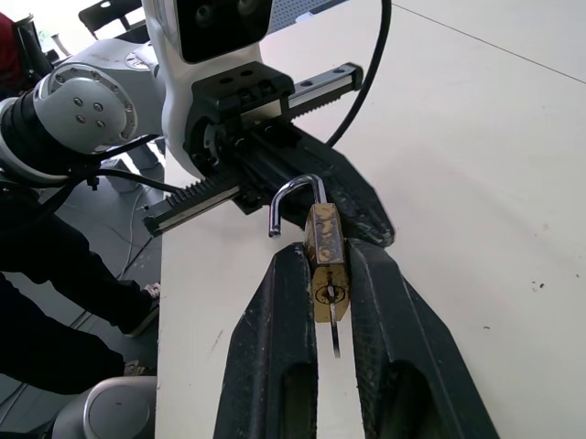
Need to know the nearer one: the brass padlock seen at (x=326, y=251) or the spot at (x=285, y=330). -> The spot at (x=285, y=330).
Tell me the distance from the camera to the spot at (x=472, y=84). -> Roughly 30.5 cm.
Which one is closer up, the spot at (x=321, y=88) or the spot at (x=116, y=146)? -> The spot at (x=321, y=88).
